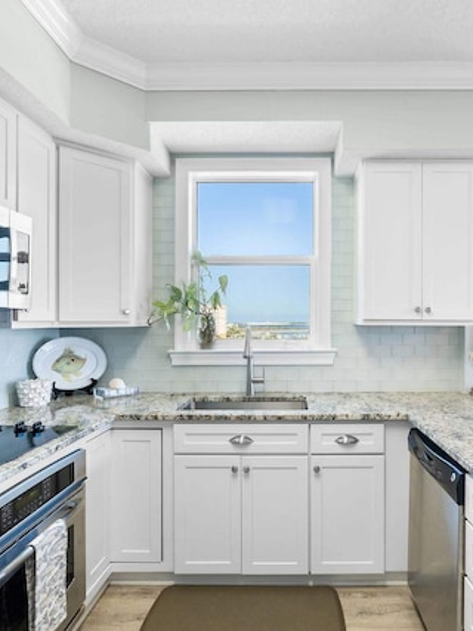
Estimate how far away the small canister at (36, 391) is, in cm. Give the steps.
Edge pixels: (16, 393), (52, 393)
True span ~ 18.7 cm
Span in pixels = 52 - 16 = 36 px
Focal length ~ 490 px
Depth = focal length * true span / span in pixels = 490 * 18.7 / 36 = 254.5 cm
